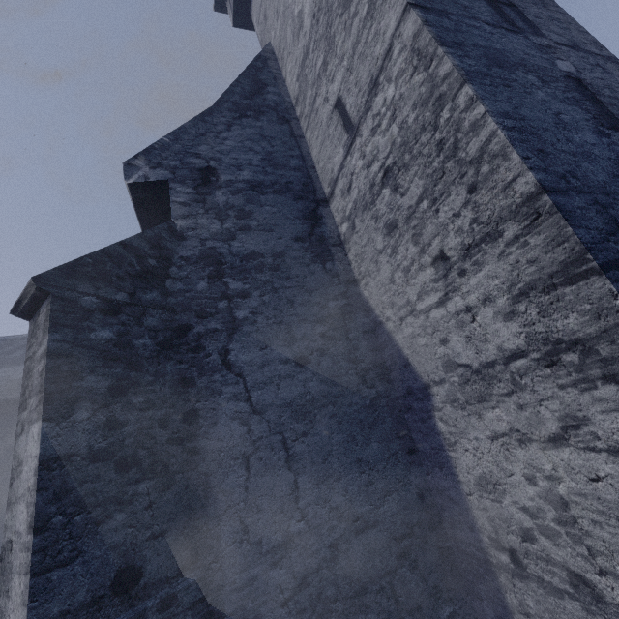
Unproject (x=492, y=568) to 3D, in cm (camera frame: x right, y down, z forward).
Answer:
(163, 230, 275)

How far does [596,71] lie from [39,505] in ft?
22.0

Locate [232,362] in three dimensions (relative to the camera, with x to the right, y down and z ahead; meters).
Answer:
(-0.88, 0.60, 3.53)

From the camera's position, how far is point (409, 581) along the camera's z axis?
299cm

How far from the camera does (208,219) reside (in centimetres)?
433

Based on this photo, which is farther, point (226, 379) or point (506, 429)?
point (226, 379)

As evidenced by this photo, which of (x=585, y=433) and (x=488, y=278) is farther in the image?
(x=488, y=278)

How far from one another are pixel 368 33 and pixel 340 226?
7.42ft

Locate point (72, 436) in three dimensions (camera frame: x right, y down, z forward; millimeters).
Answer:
(-1809, 969, 2357)

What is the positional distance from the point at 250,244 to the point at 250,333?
1341mm

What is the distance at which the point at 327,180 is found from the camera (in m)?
5.02

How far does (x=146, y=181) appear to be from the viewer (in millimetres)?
4344

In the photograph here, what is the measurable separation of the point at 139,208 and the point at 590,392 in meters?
5.52

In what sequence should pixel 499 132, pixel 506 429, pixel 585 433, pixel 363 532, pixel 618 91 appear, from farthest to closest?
pixel 618 91
pixel 363 532
pixel 506 429
pixel 499 132
pixel 585 433

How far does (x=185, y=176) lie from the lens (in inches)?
180

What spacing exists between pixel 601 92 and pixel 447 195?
2.29 m

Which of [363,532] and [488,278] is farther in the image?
[363,532]

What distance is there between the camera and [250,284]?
13.3ft

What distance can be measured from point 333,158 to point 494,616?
5609 mm

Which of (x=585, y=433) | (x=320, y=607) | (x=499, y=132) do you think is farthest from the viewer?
(x=320, y=607)

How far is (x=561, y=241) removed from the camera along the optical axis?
6.42 ft

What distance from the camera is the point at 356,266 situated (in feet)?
14.6

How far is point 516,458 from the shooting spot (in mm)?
2414
